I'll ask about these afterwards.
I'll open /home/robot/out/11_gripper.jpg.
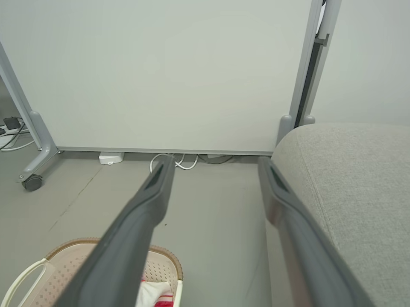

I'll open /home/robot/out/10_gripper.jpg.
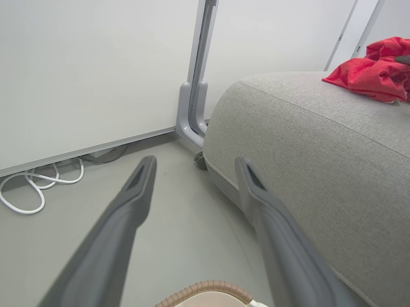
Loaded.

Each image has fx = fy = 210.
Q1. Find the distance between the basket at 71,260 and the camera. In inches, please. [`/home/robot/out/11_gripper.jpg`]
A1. 17.9

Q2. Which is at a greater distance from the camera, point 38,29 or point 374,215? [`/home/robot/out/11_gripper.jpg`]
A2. point 38,29

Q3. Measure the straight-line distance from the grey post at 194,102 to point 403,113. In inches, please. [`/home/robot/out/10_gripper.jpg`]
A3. 22.3

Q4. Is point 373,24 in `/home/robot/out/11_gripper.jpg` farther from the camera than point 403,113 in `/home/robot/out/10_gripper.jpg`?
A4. yep

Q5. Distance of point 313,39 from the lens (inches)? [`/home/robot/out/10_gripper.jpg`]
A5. 39.3

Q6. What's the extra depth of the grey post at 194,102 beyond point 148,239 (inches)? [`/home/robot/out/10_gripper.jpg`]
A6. 11.1

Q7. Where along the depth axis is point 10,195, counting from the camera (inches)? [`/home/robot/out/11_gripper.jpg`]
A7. 30.7

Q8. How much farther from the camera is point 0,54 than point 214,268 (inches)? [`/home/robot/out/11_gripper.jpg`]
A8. 5.6

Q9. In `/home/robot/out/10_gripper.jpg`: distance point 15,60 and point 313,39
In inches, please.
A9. 45.6

